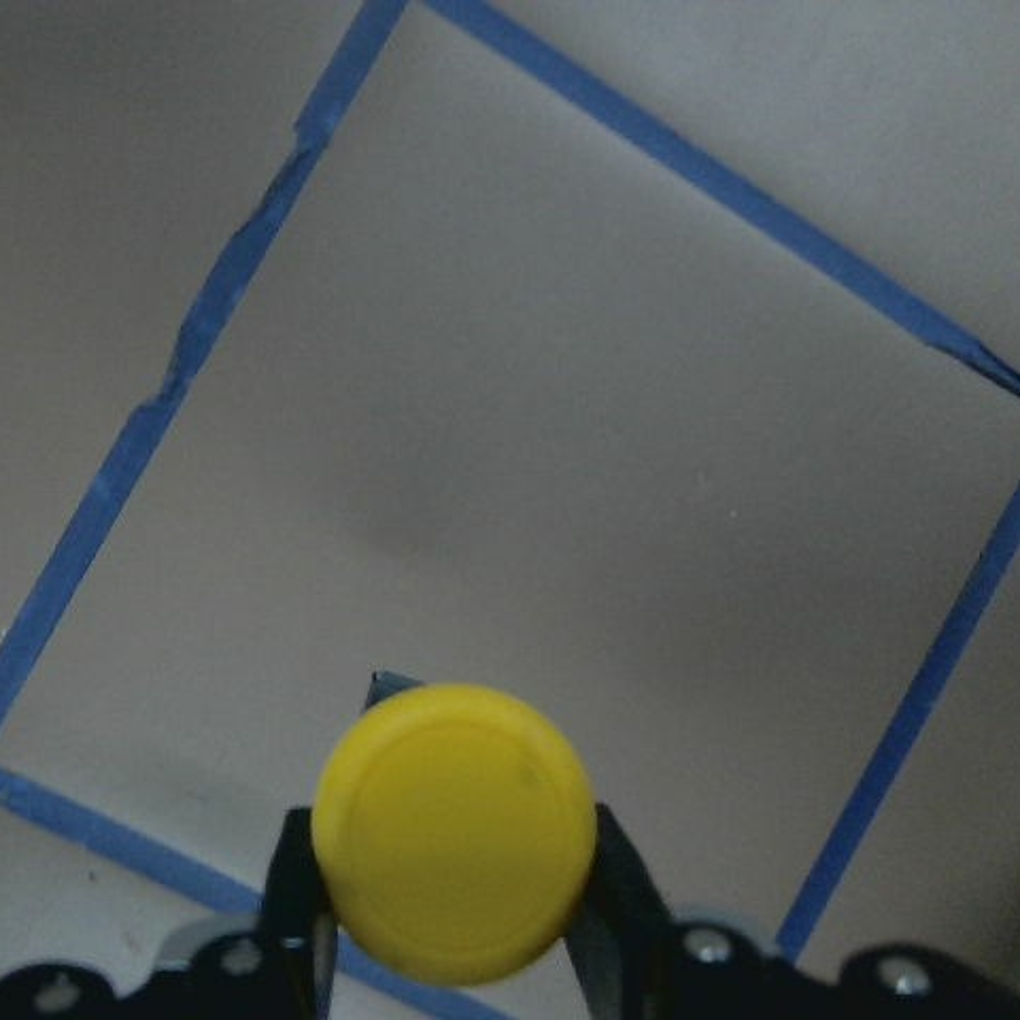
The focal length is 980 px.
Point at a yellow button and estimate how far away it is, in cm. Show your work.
Pixel: (455, 797)
Opposite edges: (313, 834), (593, 834)
Size in the image = 593 - 313 = 280 px
Real size ≈ 4.0 cm
Depth = focal length × real size / size in the image = 980 × 4.0 / 280 = 14.0 cm
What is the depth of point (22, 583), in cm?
25.6
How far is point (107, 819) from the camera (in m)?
0.26
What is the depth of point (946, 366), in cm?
29.1
